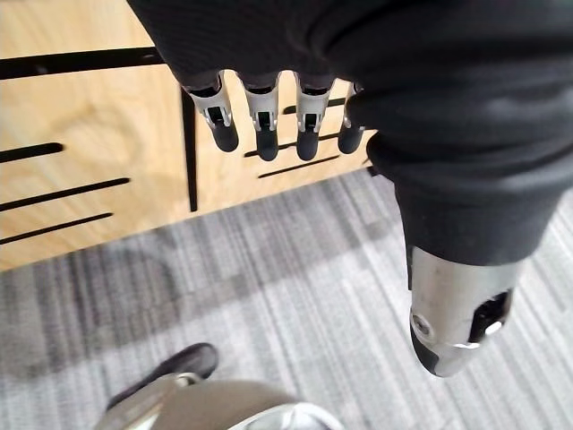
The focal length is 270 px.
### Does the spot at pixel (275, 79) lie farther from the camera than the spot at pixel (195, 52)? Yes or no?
yes

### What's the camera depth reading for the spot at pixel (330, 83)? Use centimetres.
11.9

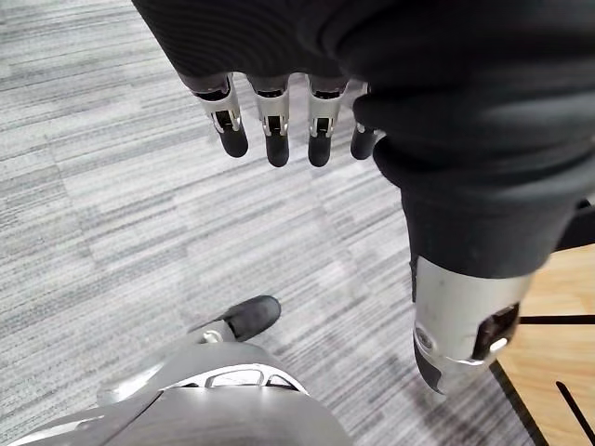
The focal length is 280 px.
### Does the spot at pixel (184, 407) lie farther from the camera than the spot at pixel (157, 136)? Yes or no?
no

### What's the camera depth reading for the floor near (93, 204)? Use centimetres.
52.8

